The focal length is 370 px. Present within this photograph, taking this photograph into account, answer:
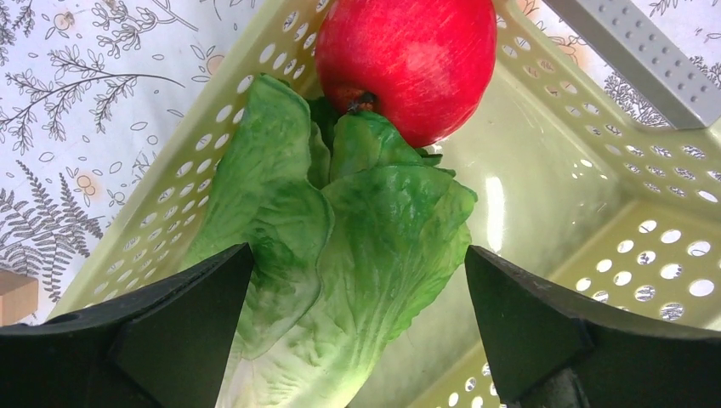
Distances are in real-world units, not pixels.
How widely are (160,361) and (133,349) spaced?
11mm

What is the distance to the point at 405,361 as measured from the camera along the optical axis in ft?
0.80

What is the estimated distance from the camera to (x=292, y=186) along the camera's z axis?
0.436 feet

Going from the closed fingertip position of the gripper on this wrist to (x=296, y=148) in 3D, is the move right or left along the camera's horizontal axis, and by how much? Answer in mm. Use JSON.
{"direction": "left", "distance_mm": 22}

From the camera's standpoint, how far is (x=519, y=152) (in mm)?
209

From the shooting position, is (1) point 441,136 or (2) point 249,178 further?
(1) point 441,136

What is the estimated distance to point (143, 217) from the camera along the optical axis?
15.3 centimetres

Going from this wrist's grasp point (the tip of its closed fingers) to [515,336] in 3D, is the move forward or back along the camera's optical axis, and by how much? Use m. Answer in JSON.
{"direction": "back", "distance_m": 0.048}

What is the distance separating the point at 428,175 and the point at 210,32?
0.519 ft

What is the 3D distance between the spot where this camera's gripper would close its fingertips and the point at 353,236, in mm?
16

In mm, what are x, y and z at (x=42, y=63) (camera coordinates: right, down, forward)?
(-191, -86, 216)

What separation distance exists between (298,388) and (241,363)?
25 mm

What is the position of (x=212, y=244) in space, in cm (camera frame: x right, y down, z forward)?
(-6.0, 1.5, 14.5)

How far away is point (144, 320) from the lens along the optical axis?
0.08 meters

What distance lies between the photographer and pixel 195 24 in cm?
20.6

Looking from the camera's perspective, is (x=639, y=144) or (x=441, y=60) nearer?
(x=441, y=60)

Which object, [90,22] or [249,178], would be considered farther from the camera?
[90,22]

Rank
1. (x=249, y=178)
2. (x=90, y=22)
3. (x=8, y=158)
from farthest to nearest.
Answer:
(x=8, y=158)
(x=90, y=22)
(x=249, y=178)

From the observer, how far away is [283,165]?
0.441 feet

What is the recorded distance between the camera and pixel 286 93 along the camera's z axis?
13.8 cm

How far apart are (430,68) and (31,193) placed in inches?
10.40

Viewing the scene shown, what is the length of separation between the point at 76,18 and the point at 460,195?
0.24 m

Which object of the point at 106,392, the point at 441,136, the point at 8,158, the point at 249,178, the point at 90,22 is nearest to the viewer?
the point at 106,392

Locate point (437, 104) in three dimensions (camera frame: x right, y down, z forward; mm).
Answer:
(29, -40, 143)

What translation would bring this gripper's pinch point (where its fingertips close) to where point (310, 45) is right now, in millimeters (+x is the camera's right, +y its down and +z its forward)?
(-22, -94, 20)

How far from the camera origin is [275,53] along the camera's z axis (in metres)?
0.15

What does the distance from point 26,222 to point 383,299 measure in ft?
0.83
